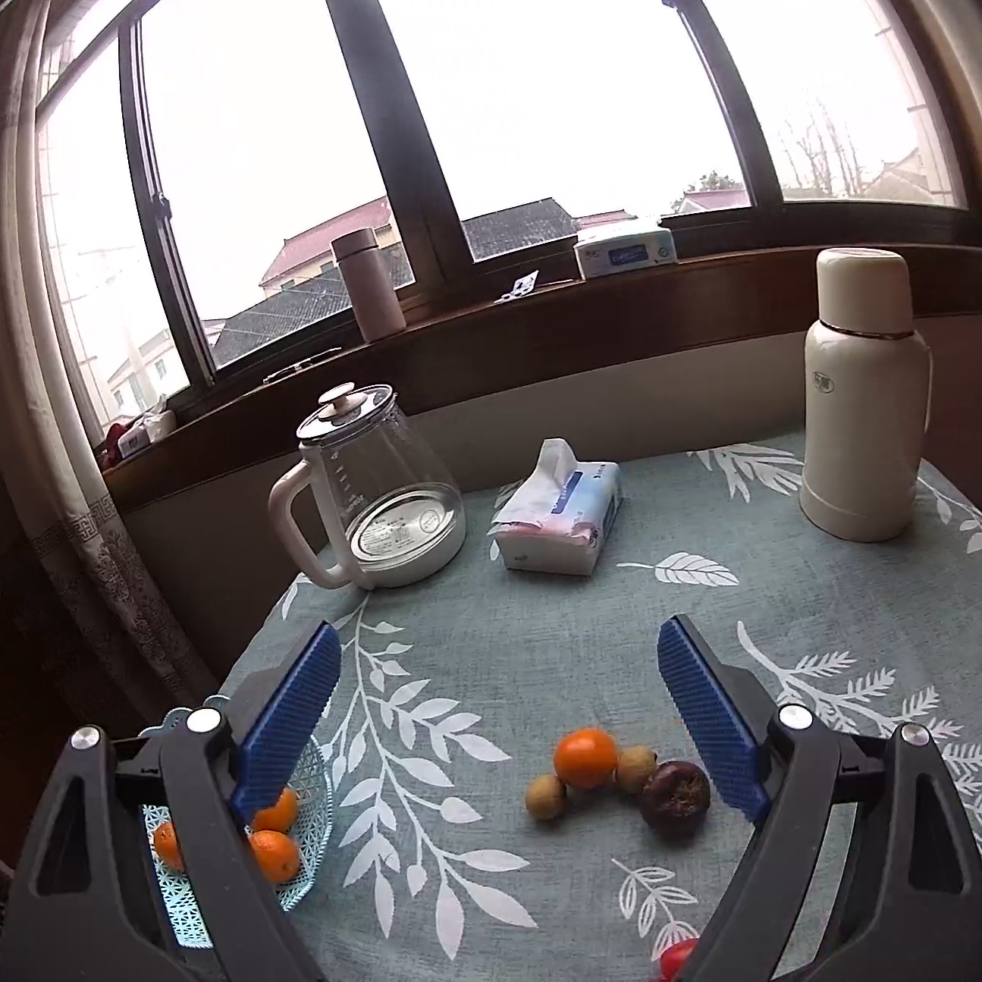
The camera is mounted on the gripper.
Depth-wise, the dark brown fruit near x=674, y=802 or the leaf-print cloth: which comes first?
dark brown fruit
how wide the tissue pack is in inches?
4.0
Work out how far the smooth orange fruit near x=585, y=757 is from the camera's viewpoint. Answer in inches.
9.3
